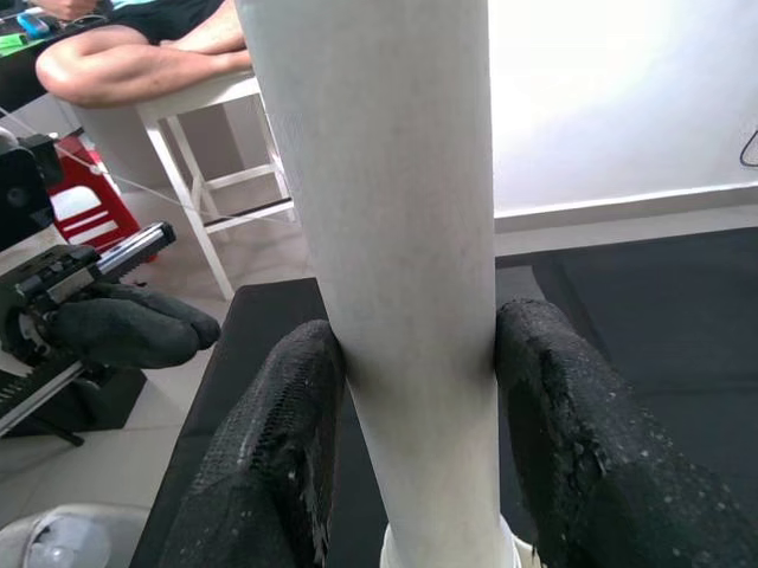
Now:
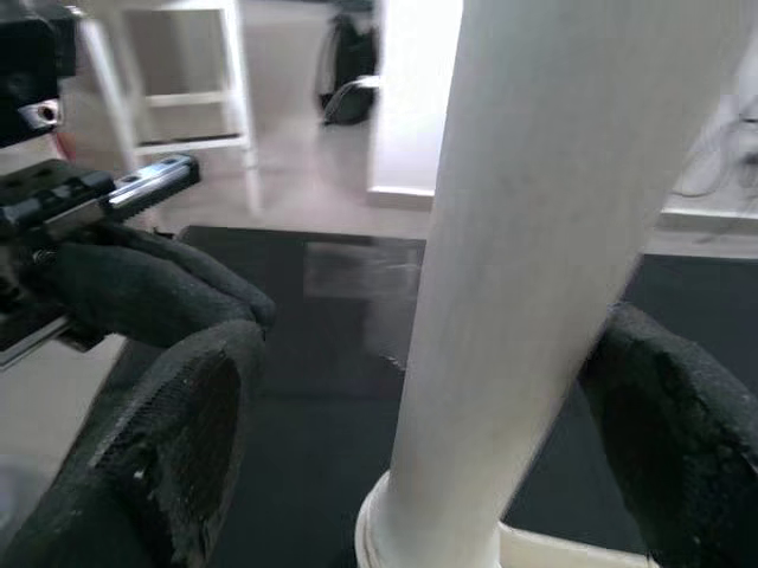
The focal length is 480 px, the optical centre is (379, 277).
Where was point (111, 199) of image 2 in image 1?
[100, 266]
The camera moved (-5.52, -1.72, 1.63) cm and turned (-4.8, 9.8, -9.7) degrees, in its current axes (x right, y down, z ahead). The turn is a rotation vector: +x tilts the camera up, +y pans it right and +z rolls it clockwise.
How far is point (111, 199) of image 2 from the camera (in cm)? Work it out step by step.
Same point in image 1: (100, 266)
Lens distortion: small
Without the rotation = (100, 266) rotated by (4.8, -9.8, 9.7) degrees = (-16, 161)
Parallax in x = -16 − 111 = -127 px
Pixels from centre = -16 − 379 = -395 px
Depth = (focal length × move right − pixels from centre × move ahead) ÷ parallax = (480 × (-5.52) − (-395) × 1.63) ÷ (-127) = (-2649.6 − (-643.85)) ÷ (-127) = -2005.75 ÷ (-127) = 15.8 cm
